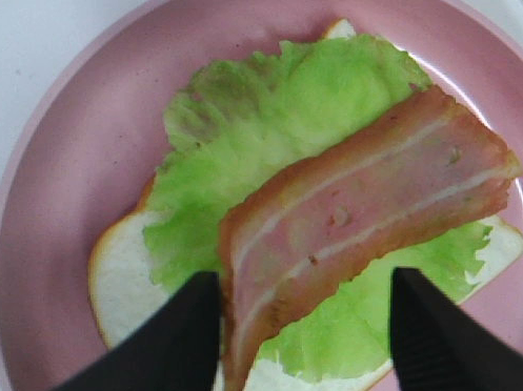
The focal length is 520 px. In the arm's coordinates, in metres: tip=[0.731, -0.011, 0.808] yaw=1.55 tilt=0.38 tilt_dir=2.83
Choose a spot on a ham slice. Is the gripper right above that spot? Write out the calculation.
Ham slice: at (425, 171)
Spot straight below the gripper: (280, 264)
Error right in the picture ~ 0.047 m
Error up in the picture ~ 0.032 m
Picture right, in the arm's axes = (cos(yaw), sin(yaw)) = (cos(1.55), sin(1.55)) = (0.021, 1.000)
Picture up, in the arm's axes = (-sin(yaw), cos(yaw)) = (-1.000, 0.021)
Move = error right * picture right + error up * picture up = 0.047 * (0.021, 1.000) + 0.032 * (-1.000, 0.021) = (-0.031, 0.048) m
Goal = tip + move = (0.731, -0.011) + (-0.031, 0.048) = (0.700, 0.037) m
Distance to move = sqrt((-0.031)**2 + 0.048**2) = 0.057 m
Lined up (within 0.02 m)? 0.057 >= 0.02, so no
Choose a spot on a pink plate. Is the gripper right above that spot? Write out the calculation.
Pink plate: at (91, 145)
Spot straight below the gripper: (280, 264)
Error right in the picture ~ -0.065 m
Error up in the picture ~ 0.040 m
Picture right, in the arm's axes = (cos(yaw), sin(yaw)) = (cos(1.55), sin(1.55)) = (0.021, 1.000)
Picture up, in the arm's axes = (-sin(yaw), cos(yaw)) = (-1.000, 0.021)
Move = error right * picture right + error up * picture up = -0.065 * (0.021, 1.000) + 0.040 * (-1.000, 0.021) = (-0.041, -0.064) m
Goal = tip + move = (0.731, -0.011) + (-0.041, -0.064) = (0.690, -0.075) m
Distance to move = sqrt((-0.041)**2 + (-0.064)**2) = 0.076 m
Lined up (within 0.02 m)? 0.076 >= 0.02, so no
